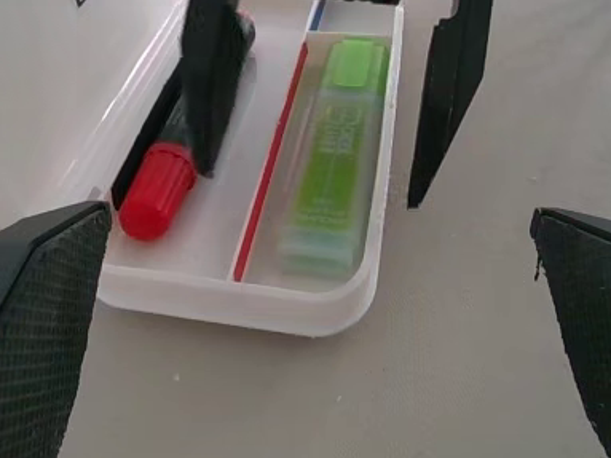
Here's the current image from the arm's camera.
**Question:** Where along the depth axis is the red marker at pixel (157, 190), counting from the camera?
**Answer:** 19.0 centimeters

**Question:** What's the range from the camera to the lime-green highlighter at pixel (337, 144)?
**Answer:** 20.8 centimeters

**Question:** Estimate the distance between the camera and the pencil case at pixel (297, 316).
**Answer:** 16.9 centimeters

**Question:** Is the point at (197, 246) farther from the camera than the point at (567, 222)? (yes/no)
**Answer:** yes

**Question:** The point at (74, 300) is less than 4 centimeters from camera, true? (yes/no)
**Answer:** no

